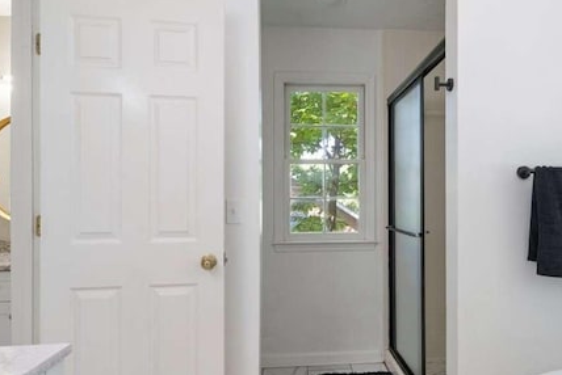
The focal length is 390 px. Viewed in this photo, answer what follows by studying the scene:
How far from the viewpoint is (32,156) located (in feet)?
5.75

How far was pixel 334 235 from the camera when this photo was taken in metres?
2.81

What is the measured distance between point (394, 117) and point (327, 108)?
0.50 m

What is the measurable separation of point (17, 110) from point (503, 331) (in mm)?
2125

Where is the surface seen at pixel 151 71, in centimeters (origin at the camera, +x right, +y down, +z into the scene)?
(-52, -48, 169)

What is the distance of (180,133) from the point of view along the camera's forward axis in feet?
5.60

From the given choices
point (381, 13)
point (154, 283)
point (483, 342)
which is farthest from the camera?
point (381, 13)

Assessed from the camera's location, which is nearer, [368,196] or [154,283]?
[154,283]

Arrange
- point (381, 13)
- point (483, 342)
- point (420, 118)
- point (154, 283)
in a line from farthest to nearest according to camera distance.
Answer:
point (381, 13) → point (420, 118) → point (154, 283) → point (483, 342)

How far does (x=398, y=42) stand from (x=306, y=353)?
93.0 inches

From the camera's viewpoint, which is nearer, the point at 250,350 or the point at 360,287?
the point at 250,350

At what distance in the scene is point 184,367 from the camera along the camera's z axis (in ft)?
5.55

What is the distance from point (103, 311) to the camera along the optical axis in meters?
1.69

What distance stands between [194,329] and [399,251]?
4.59ft

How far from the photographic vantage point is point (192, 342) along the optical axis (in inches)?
66.8

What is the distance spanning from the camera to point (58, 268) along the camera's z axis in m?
1.69

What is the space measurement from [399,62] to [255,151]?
1.56 m

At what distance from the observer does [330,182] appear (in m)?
2.84

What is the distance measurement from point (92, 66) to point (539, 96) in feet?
5.80

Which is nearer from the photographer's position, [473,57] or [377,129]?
[473,57]

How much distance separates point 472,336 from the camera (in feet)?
4.45

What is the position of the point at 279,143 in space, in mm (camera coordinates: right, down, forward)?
(0, -314, 2799)

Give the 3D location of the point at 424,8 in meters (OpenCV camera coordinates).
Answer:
(0.94, -1.17, 2.42)
